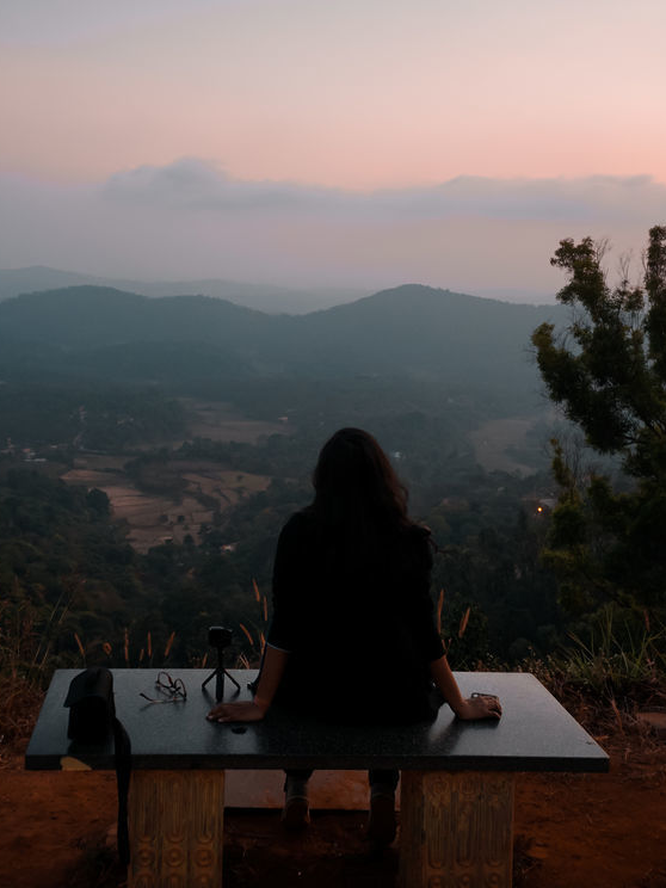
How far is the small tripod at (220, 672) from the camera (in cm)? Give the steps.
Endpoints: (211, 626), (224, 702)
True size ≈ 23.9 cm
Apparent size = √((224 - 211)² + (702 - 626)²) = 77 px
Focal length ≈ 830 px
Depth = focal length · true size / apparent size = 830 · 23.9 / 77 = 257.6 cm
